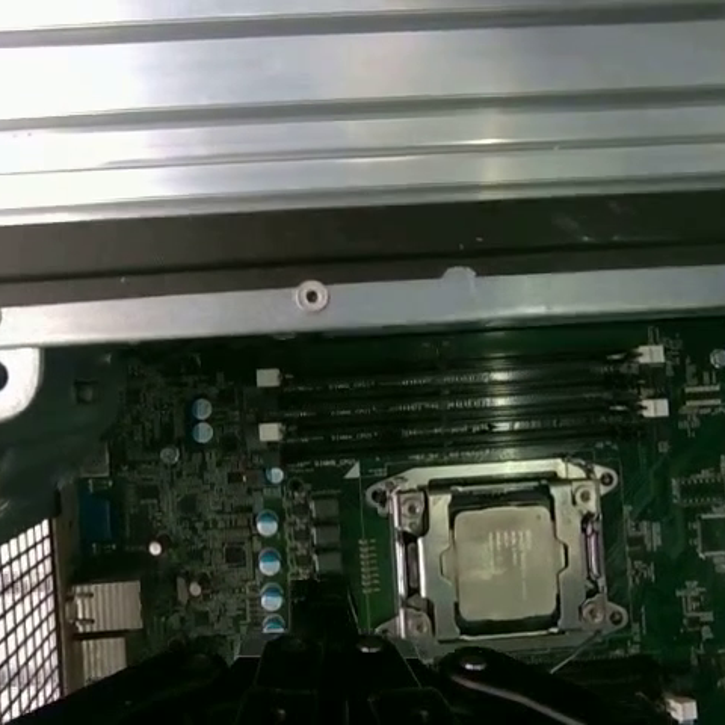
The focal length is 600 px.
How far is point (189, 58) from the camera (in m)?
0.265
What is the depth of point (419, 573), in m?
0.234
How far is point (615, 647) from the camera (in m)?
0.240
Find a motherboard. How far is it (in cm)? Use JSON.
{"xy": [546, 494], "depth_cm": 23.6}
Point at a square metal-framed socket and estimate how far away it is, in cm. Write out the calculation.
Position in the image: (499, 544)
Endpoints: (396, 564), (601, 548)
Apparent size = sqrt((601 - 396)**2 + (564 - 548)**2) = 206 px
Physical size ~ 8.1 cm
Depth = focal length * physical size / apparent size = 600 * 8.1 / 206 = 23.6 cm
